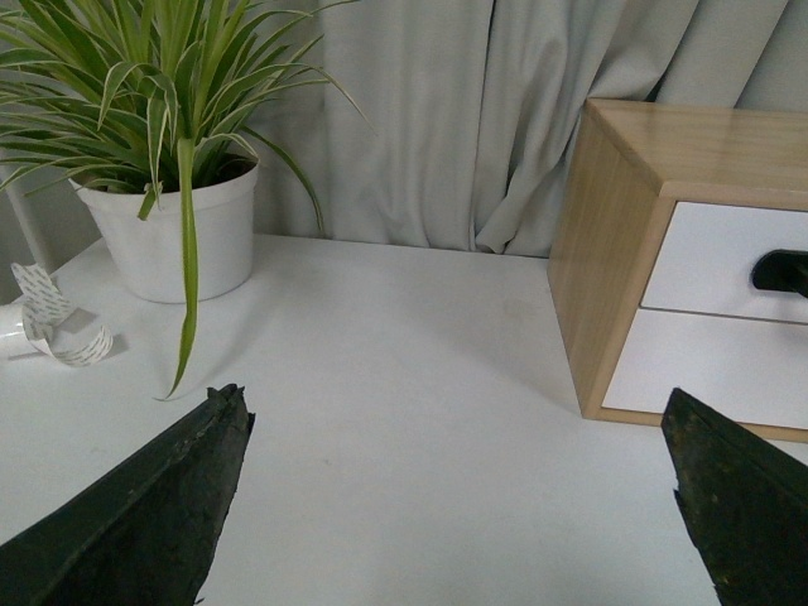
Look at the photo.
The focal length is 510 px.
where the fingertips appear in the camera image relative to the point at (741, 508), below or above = Above
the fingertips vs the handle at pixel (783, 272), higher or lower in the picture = Lower
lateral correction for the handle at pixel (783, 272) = Right
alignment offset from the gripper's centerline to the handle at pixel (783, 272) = 232mm to the right, 71mm down
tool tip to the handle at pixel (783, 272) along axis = 208mm
